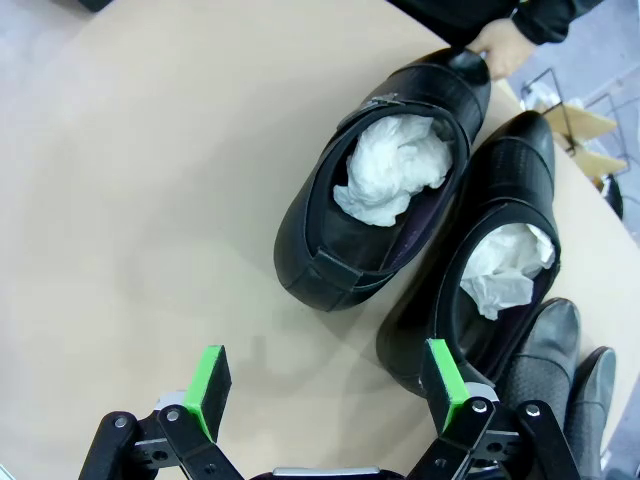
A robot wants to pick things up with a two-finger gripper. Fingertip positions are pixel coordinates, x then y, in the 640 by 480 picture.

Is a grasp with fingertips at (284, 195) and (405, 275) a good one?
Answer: Yes

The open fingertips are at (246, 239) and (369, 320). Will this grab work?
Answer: No

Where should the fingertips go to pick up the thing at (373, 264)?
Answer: [[280, 198], [412, 270]]

